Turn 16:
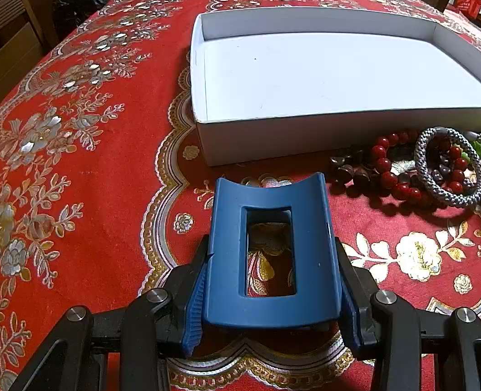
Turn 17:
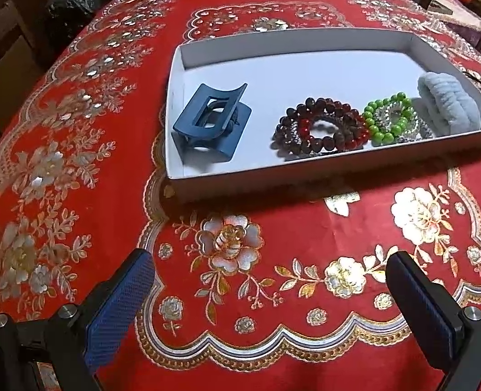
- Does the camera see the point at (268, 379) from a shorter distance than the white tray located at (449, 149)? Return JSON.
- {"value": true}
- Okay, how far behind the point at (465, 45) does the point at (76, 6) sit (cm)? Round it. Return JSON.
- {"value_cm": 25}
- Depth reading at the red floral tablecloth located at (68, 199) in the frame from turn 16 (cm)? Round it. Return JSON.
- {"value_cm": 16}
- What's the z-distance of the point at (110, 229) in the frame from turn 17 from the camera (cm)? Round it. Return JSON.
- {"value_cm": 21}
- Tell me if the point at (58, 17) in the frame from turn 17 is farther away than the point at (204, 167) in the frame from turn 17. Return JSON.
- {"value": true}
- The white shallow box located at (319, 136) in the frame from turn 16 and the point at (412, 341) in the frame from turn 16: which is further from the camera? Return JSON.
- {"value": "white shallow box located at (319, 136) in the frame from turn 16"}
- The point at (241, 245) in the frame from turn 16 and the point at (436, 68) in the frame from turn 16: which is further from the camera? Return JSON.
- {"value": "point at (436, 68) in the frame from turn 16"}
